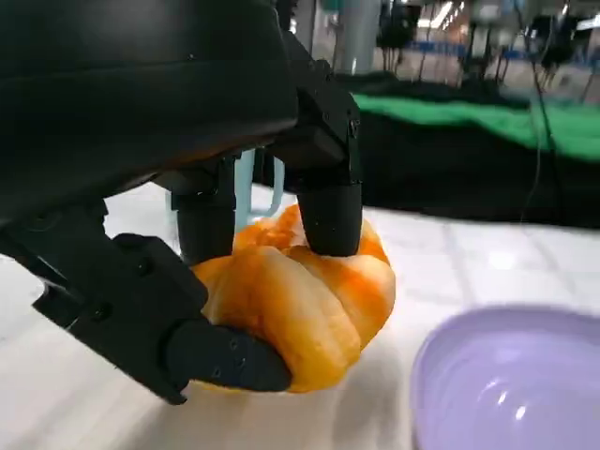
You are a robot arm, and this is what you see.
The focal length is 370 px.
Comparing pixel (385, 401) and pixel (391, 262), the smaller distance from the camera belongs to pixel (385, 401).
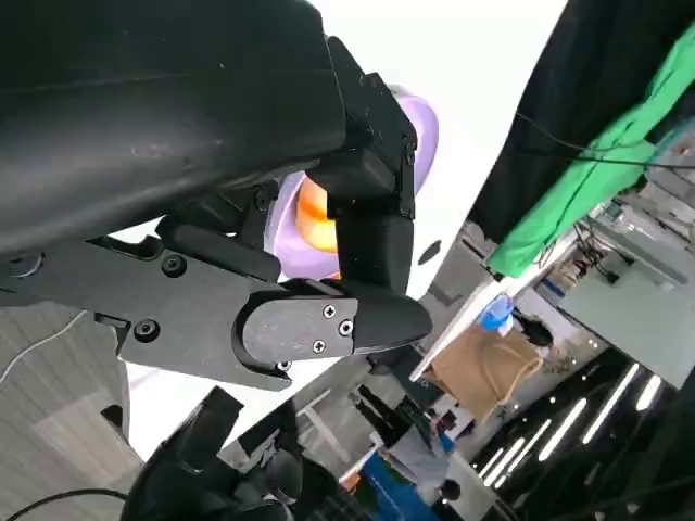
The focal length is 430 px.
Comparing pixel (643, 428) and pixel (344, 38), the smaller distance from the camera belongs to pixel (344, 38).
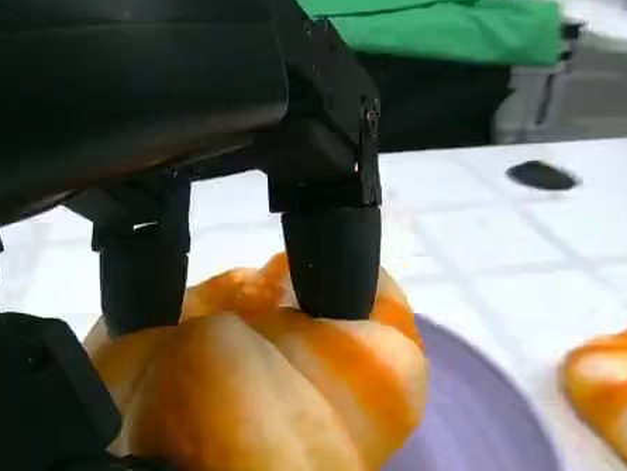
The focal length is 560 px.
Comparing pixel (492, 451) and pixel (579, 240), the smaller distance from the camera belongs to pixel (492, 451).
